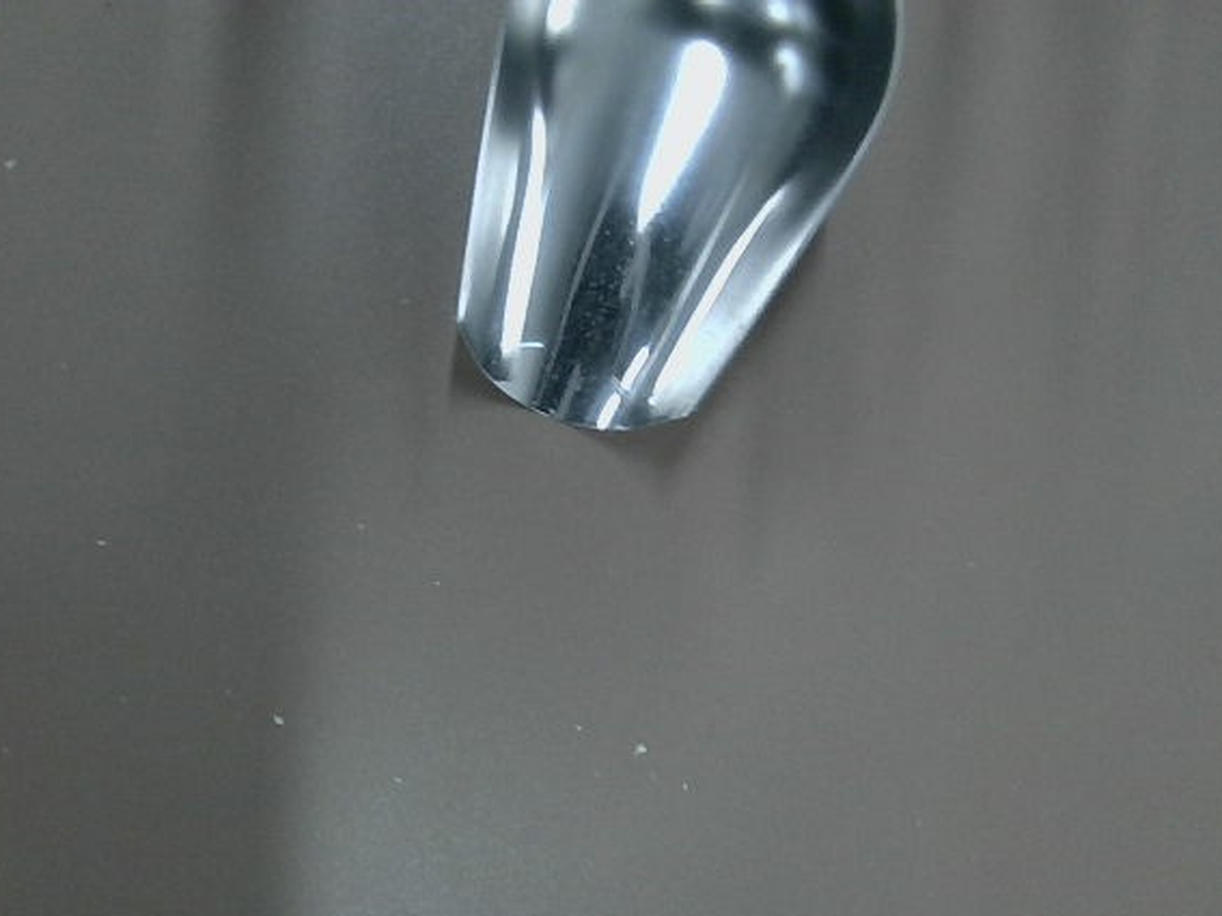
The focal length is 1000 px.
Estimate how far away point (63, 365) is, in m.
0.268
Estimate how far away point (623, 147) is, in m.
0.255
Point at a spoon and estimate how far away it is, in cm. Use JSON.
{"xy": [673, 141], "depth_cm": 25.5}
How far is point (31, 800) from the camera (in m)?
0.271
